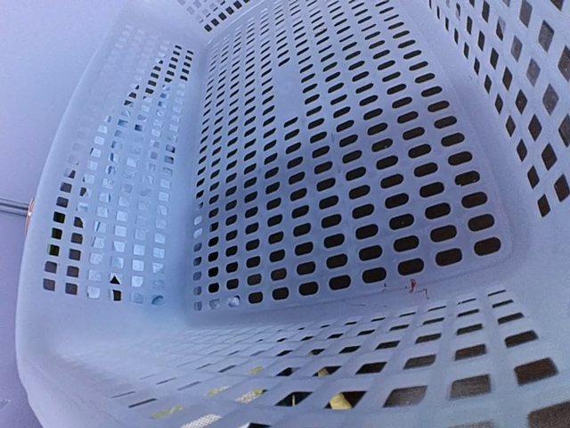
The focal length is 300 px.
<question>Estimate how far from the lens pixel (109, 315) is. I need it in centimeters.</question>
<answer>around 17 cm</answer>
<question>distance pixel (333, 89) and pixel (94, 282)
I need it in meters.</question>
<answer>around 0.20 m</answer>
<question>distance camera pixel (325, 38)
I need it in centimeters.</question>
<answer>around 20 cm</answer>
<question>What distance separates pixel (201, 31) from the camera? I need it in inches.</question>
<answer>around 10 in</answer>
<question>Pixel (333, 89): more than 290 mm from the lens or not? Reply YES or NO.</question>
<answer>NO</answer>
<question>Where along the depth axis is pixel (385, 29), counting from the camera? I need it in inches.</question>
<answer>around 7 in</answer>
